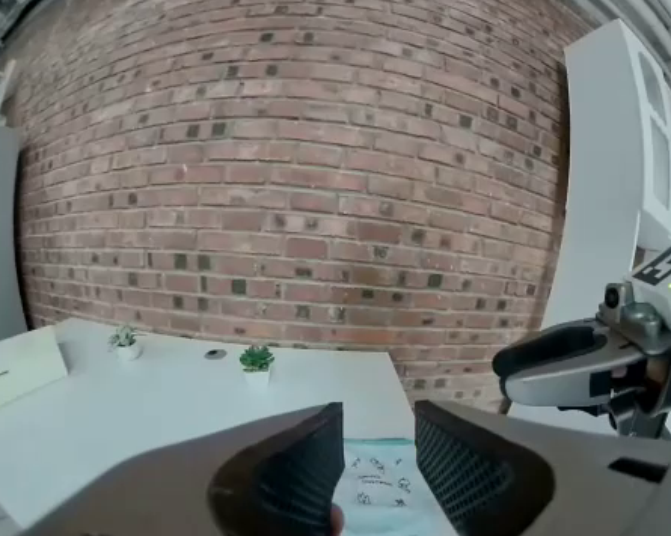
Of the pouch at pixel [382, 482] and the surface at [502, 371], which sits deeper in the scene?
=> The pouch at pixel [382, 482].
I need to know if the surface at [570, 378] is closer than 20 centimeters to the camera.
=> Yes.
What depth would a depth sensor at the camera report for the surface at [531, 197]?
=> ~55.8 centimeters.
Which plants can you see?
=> Two small potted plants
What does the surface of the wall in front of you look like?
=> It is made of reddish-brown bricks with scattered dark, nearly black ones.
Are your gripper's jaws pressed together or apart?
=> Apart
